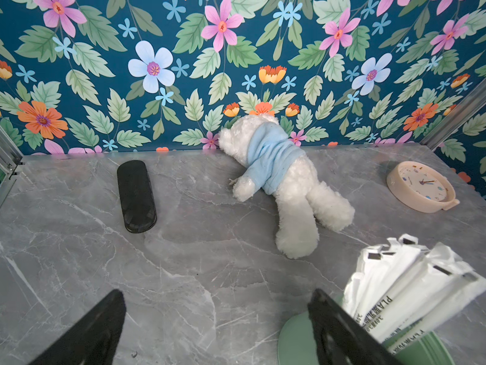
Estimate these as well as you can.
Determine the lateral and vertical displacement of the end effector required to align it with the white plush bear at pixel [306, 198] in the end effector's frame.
6.9 inches right, 4.9 inches down
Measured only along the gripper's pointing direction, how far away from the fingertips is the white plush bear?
11.6 inches
